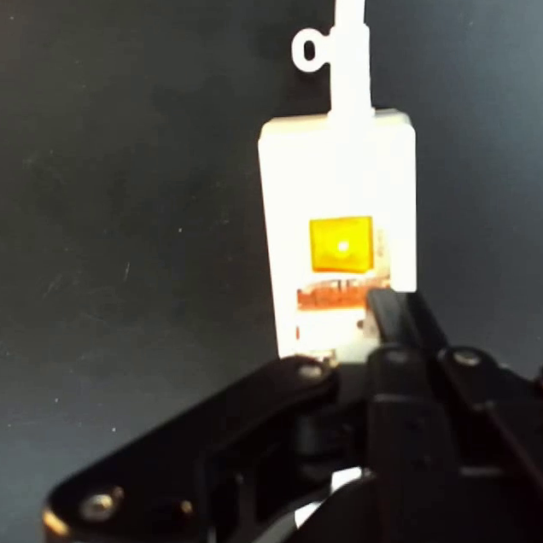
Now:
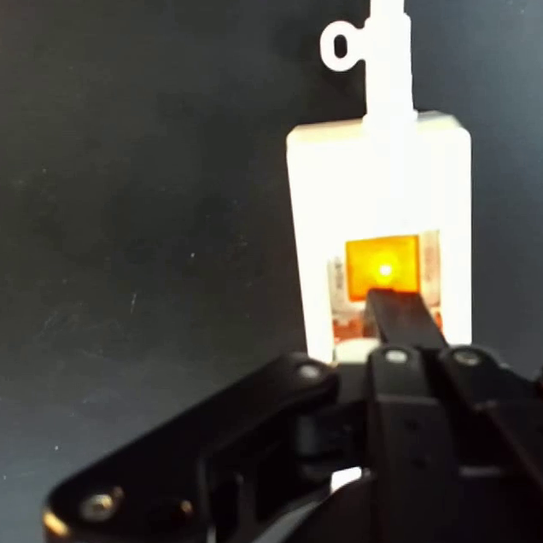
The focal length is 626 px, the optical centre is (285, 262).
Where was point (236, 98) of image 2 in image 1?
[220, 92]
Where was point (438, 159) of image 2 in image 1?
[390, 152]
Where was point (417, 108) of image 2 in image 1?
[375, 105]
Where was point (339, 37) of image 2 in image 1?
[308, 43]
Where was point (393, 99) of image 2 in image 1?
[353, 98]
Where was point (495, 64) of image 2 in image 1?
[447, 69]
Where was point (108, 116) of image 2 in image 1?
[107, 105]
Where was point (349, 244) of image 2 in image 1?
[312, 222]
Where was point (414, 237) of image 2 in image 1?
[368, 218]
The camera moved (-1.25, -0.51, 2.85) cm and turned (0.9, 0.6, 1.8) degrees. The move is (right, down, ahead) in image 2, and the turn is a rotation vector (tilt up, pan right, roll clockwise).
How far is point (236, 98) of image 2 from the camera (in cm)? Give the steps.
In image 1: (220, 92)
Lens distortion: small
With the camera's turn undone = (220, 92) rotated by (-0.9, -0.6, -1.8) degrees = (209, 105)
Shift in x = 209 - 236 = -27 px
Pixels from centre = 209 - 285 = -76 px
Depth = (focal length * move right - pixels from centre * move ahead) / shift = (626 * (-1.25) - (-76) * 2.85) / (-27) = (-782.5 - (-216.6)) / (-27) = -565.9 / (-27) = 21.0 cm
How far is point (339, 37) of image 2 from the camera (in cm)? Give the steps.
In image 1: (308, 43)
Lens distortion: small
With the camera's turn undone = (308, 43) rotated by (-0.9, -0.6, -1.8) degrees = (295, 54)
Shift in x = 295 - 339 = -44 px
Pixels from centre = 295 - 285 = 10 px
Depth = (focal length * move right - pixels from centre * move ahead) / shift = (626 * (-1.25) - 10 * 2.85) / (-44) = (-782.5 - 28.5) / (-44) = -811 / (-44) = 18.4 cm
